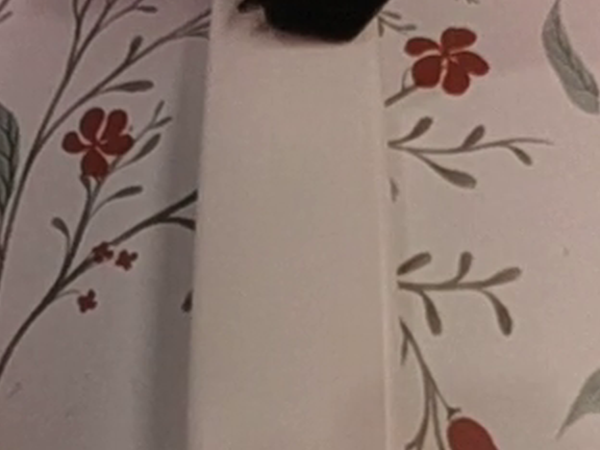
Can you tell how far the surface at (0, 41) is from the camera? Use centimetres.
14.0cm.

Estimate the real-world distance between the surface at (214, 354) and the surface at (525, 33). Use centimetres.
10.1cm.

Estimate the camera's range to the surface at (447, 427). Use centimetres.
10.4cm.

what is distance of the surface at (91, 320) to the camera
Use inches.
4.4in.

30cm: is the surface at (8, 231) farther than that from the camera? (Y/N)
N.

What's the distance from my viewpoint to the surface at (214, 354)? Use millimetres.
84mm.

